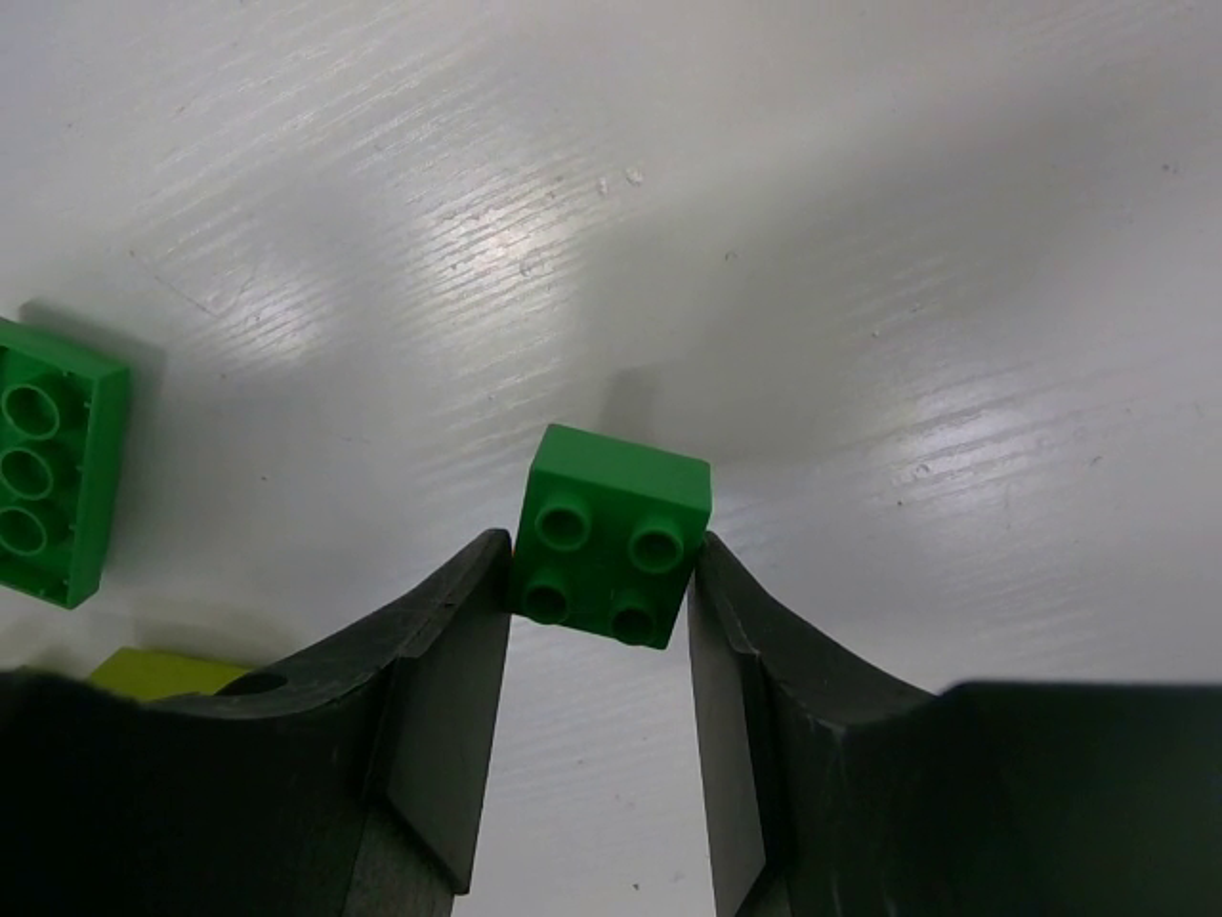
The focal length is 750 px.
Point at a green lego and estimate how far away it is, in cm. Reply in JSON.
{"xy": [611, 537], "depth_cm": 12.9}
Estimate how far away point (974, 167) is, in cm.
14.2
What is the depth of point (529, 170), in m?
0.148
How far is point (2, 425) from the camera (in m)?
0.170
